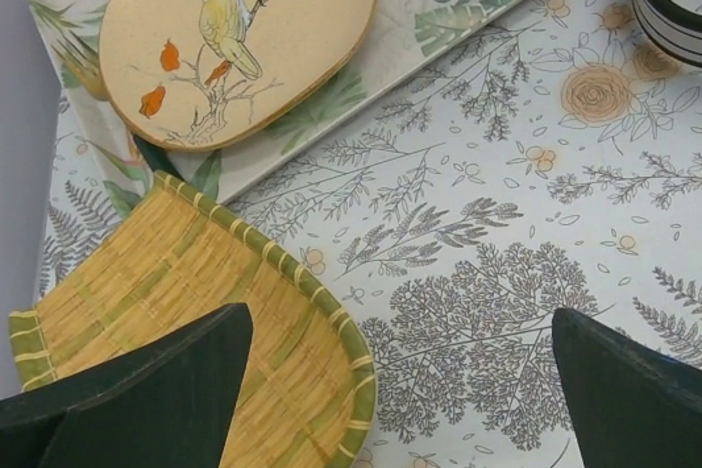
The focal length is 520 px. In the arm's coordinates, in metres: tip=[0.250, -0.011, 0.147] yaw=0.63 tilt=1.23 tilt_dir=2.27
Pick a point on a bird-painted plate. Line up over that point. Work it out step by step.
Bird-painted plate: at (225, 29)
Spot straight below the gripper: (449, 373)
Offset right in the picture ~ -0.147 m
Offset up in the picture ~ 0.232 m
Picture right, in the arm's axes = (cos(yaw), sin(yaw)) = (cos(0.63), sin(0.63)) = (0.808, 0.589)
Picture up, in the arm's axes = (-sin(yaw), cos(yaw)) = (-0.589, 0.808)
Move = offset right * picture right + offset up * picture up = -0.147 * (0.808, 0.589) + 0.232 * (-0.589, 0.808) = (-0.255, 0.101) m
Goal = tip + move = (0.250, -0.011) + (-0.255, 0.101) = (-0.005, 0.090) m
Length of the move = sqrt((-0.255)**2 + 0.101**2) = 0.274 m
Already lined up (within 0.02 m)? 0.274 >= 0.02, so no
